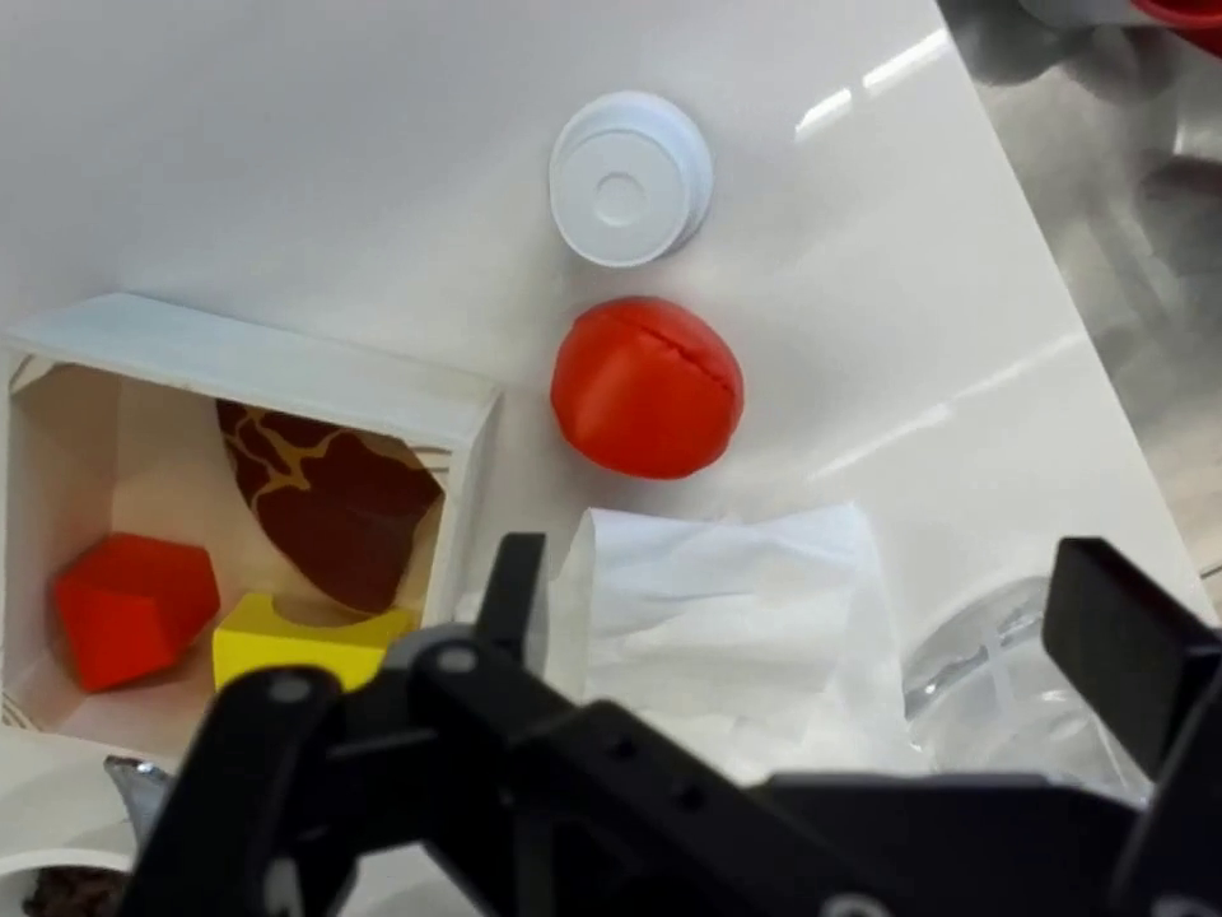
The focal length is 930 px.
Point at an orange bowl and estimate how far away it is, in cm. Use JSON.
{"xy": [648, 387], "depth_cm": 26.6}
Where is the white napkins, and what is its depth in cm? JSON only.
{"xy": [738, 623], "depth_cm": 27.9}
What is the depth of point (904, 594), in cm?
33.9
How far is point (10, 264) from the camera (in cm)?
30.9
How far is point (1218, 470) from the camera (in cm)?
50.5
